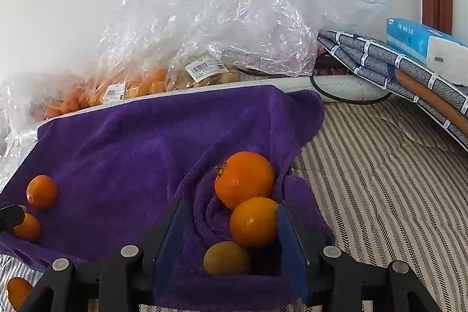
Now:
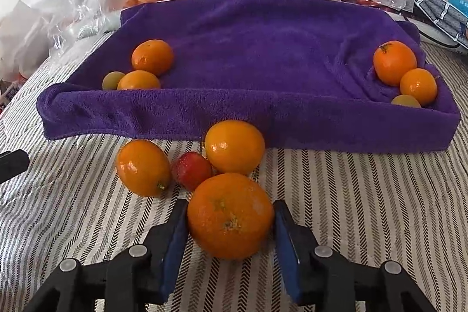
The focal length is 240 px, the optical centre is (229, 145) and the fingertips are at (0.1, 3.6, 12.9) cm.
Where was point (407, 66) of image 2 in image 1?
[247, 192]
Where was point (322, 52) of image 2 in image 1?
[170, 175]
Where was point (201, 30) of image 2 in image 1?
[89, 151]
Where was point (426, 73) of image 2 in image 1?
[266, 202]
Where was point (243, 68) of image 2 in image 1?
[100, 207]
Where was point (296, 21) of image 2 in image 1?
[169, 127]
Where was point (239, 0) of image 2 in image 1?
[116, 114]
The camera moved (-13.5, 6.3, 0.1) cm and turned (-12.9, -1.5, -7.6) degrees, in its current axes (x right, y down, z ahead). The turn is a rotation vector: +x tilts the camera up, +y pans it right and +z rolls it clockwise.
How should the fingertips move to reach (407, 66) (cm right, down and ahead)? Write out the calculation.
Same point in image 1: (247, 192)
Lens distortion: too large to triangulate
Depth by eye ~ 15.2 cm
Right of the camera ~ 14.9 cm
Down from the camera ~ -6.6 cm
Offset = (right, down, depth) - fingertips = (14.9, -6.6, 15.2) - (0.1, 3.6, 12.9) = (14.8, -10.2, 2.3) cm
Would the fingertips close on that exact spot? no
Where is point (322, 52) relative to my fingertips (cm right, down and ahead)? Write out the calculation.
Same point in image 1: (170, 175)
Lens distortion: too large to triangulate
Depth by eye ~ 20.7 cm
Right of the camera ~ 8.9 cm
Down from the camera ~ -9.0 cm
Offset = (right, down, depth) - fingertips = (8.9, -9.0, 20.7) - (0.1, 3.6, 12.9) = (8.8, -12.6, 7.8) cm
Would the fingertips close on that exact spot? no
